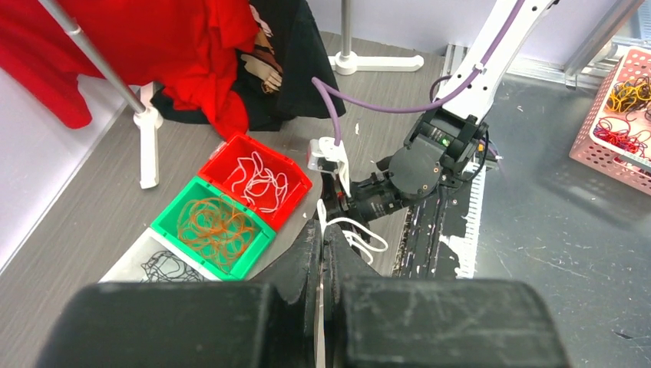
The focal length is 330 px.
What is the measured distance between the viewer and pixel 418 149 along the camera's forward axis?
368 mm

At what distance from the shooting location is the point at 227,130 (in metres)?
0.732

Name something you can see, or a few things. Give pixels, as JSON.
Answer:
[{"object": "loose white cable", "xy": [381, 241]}]

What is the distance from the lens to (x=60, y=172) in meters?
0.704

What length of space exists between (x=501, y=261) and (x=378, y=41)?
2.049ft

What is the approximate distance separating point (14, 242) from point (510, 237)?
0.964 meters

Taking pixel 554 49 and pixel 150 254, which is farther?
pixel 554 49

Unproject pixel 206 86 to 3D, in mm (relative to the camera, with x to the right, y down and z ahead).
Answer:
(-269, -226, 747)

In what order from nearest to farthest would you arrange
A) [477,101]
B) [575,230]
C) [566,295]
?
[477,101] < [566,295] < [575,230]

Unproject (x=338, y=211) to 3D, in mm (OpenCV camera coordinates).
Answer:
(16, 31, 404)

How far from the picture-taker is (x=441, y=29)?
0.815m

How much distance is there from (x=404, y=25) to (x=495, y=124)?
338 millimetres

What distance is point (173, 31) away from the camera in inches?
24.98

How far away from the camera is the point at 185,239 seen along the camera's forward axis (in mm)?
603

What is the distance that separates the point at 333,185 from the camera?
439 mm

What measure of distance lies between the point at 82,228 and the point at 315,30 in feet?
1.958

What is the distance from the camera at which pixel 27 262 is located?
2.085ft

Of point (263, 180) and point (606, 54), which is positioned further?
point (606, 54)
